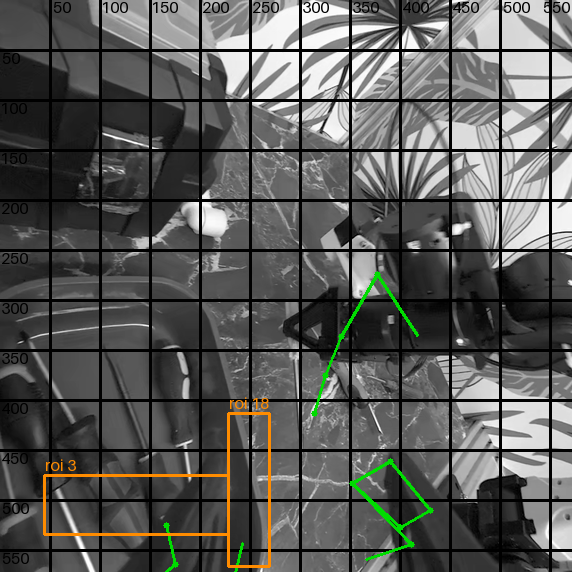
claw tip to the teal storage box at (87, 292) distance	9.2 inches.
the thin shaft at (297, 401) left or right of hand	Left.
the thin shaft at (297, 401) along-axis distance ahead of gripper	9.3 inches.
